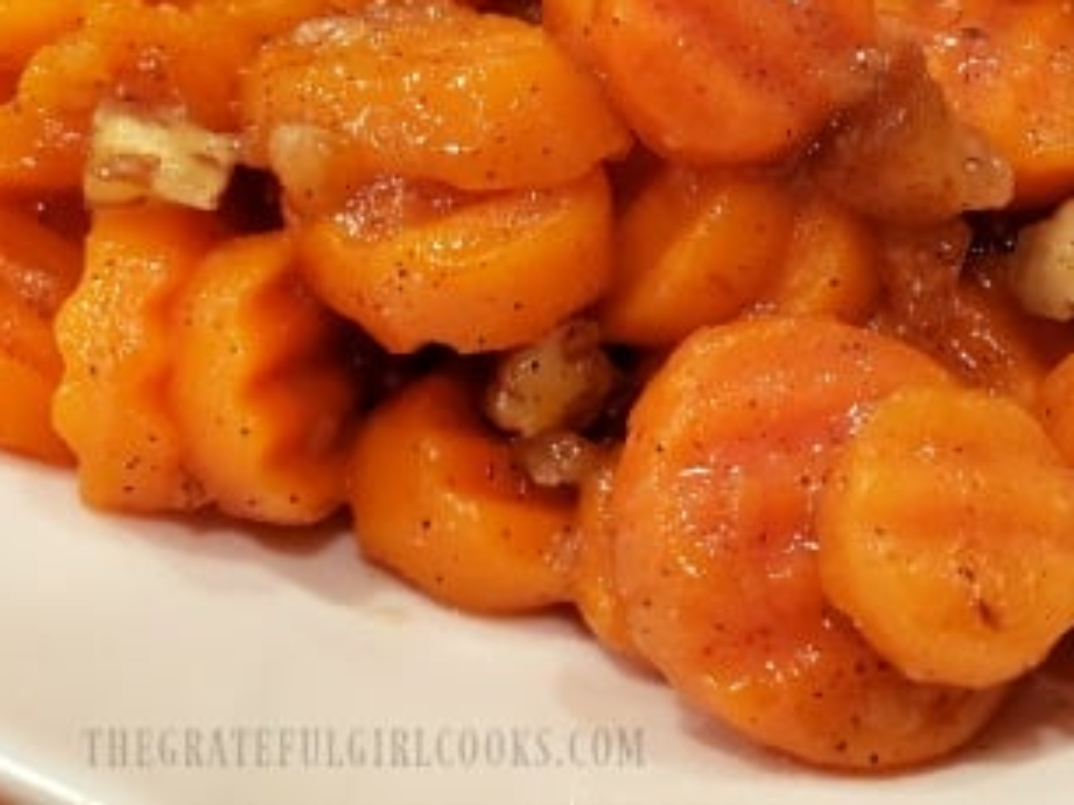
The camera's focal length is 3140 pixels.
3D distance between the crinkle-cut carrot slice at <760, 544> and the pile of carrots at <750, 1>:
48 mm
the crinkle-cut carrot slice at <760, 544> width estimate:
37 mm
viewer distance to the crinkle-cut carrot slice at <760, 544>:
258 mm
